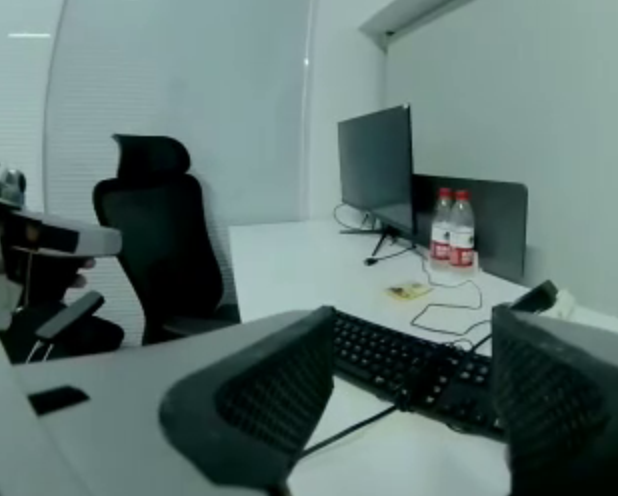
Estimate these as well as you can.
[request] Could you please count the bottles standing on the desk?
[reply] Two bottles.
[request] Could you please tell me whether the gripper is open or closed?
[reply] The gripper is open.
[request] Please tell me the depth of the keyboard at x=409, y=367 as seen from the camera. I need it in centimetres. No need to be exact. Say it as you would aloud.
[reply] forty centimetres
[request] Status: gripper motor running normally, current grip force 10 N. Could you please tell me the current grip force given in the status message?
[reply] The current grip force is 10 N.
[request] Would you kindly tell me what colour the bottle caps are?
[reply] Red.
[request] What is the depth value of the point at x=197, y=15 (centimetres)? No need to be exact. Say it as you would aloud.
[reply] one hundred nine centimetres
